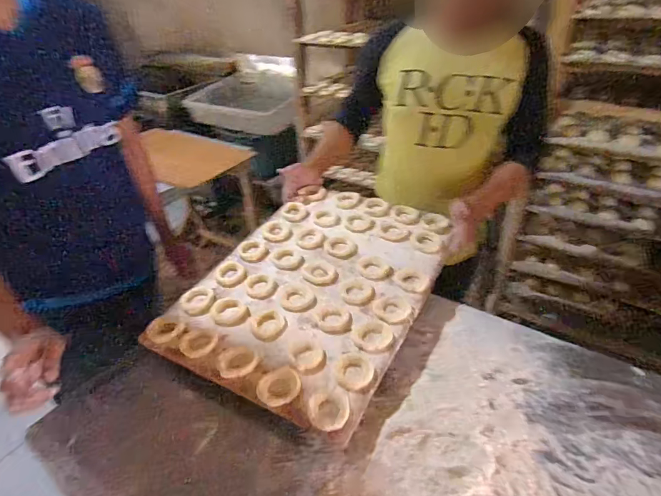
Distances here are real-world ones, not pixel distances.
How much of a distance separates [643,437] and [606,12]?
118.5cm

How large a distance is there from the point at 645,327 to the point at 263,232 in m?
1.435

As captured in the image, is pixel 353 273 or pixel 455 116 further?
pixel 455 116

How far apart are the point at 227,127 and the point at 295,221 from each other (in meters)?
1.498

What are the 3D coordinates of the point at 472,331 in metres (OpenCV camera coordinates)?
(0.253, 0.148, 0.773)

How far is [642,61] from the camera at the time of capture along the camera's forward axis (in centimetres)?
126.1

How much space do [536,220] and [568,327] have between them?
44.9 cm

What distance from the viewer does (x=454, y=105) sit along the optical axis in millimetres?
1019

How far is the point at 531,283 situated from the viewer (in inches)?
68.58

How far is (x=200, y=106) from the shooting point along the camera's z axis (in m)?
2.266

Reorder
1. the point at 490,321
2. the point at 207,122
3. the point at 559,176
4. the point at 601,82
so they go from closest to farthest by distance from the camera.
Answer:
the point at 490,321 < the point at 601,82 < the point at 559,176 < the point at 207,122

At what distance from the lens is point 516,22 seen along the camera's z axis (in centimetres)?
89.7

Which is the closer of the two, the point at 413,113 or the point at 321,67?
the point at 413,113

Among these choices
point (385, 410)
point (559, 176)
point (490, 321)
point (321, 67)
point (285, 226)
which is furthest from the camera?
point (321, 67)

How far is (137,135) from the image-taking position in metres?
1.074

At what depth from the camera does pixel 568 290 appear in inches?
66.78

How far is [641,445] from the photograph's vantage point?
62.3 cm

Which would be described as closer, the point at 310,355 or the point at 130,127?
the point at 310,355

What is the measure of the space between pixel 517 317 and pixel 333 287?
1258mm

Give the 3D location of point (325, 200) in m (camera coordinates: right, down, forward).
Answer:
(-0.012, -0.120, 1.106)

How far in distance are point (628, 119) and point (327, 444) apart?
139.7cm

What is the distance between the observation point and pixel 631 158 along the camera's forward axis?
4.643ft

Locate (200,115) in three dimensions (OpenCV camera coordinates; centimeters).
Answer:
(-67.9, -69.2, 226.7)
